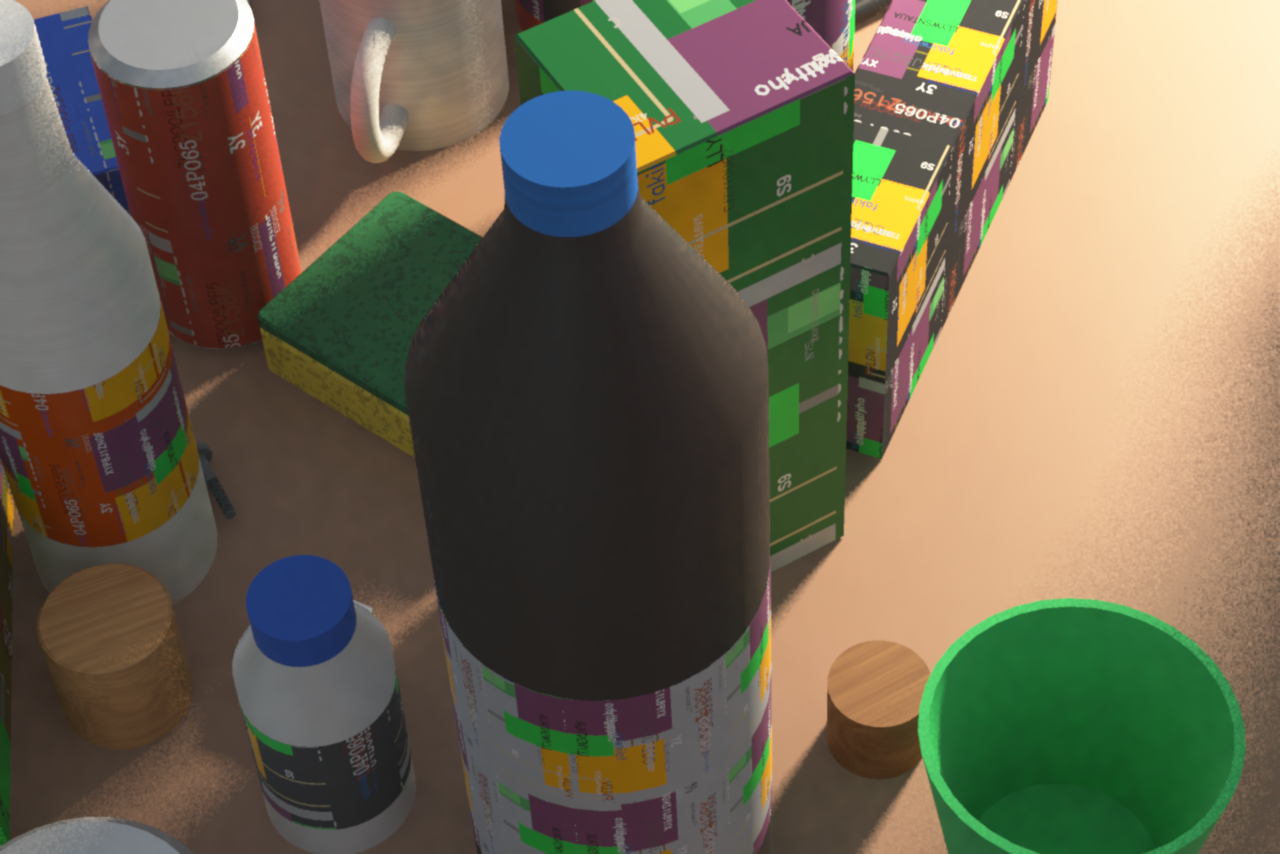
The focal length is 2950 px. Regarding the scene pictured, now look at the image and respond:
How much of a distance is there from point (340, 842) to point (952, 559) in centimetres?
22.0

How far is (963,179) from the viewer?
982mm

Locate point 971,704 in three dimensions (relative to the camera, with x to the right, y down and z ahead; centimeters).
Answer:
(9.7, 8.1, 86.0)

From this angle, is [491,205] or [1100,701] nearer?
[1100,701]

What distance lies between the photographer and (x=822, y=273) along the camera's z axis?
85.9 centimetres

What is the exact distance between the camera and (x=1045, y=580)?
95.2 centimetres

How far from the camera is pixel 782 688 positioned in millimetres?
929

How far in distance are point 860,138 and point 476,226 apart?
171 millimetres

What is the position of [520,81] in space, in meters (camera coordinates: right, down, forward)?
(-0.034, -0.097, 0.831)

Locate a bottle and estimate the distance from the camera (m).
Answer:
(598, 511), 0.683 m

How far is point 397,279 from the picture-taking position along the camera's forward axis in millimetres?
1007

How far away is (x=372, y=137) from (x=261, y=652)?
25.5 centimetres

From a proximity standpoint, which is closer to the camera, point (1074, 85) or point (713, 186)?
point (713, 186)

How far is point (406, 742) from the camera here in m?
0.89

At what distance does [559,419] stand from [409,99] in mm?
414

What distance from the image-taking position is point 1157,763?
0.87 m

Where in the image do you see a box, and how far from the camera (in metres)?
[931, 179], 0.940 metres

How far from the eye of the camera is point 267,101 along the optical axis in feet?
3.17

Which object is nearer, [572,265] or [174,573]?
[572,265]
